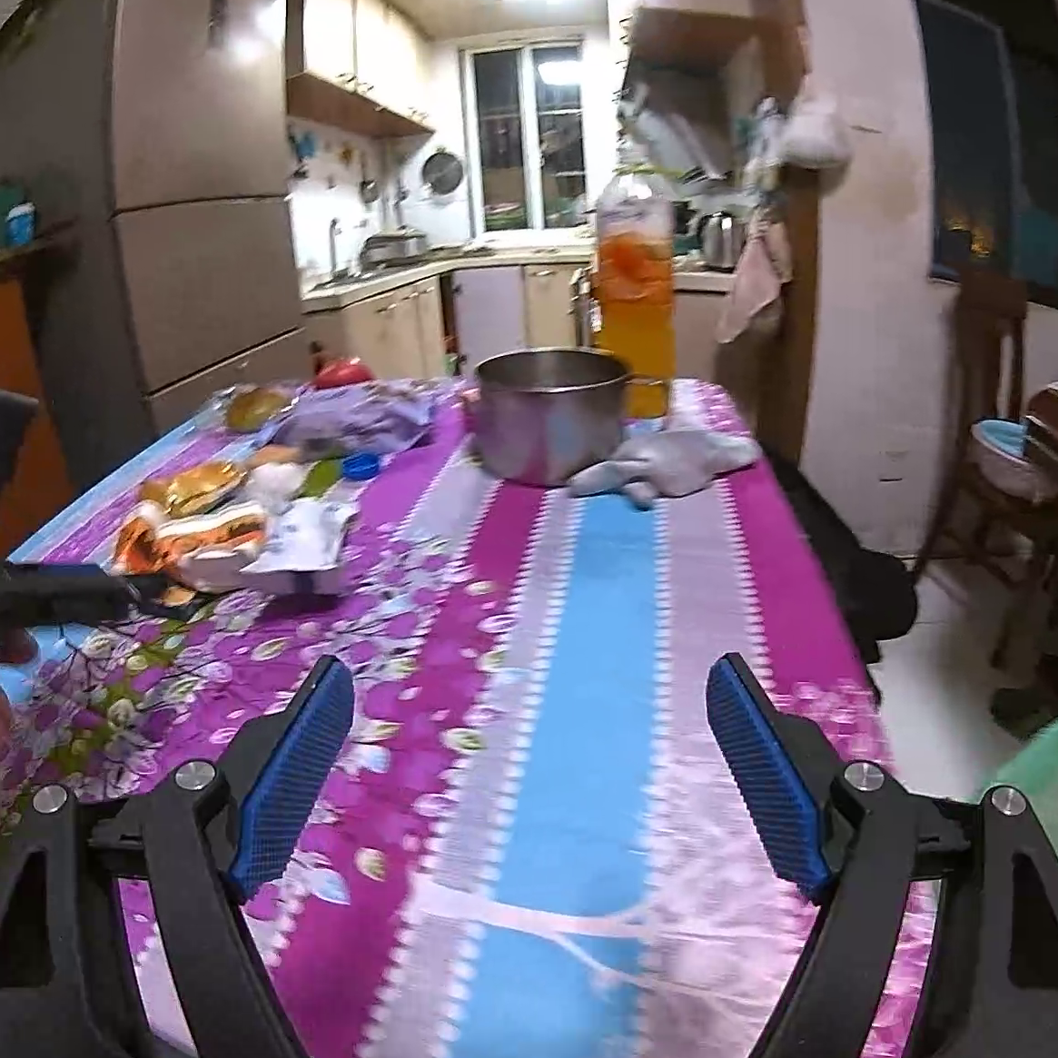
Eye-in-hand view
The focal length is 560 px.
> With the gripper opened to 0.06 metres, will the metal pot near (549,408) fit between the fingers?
No.
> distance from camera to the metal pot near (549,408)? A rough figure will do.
0.43 metres.
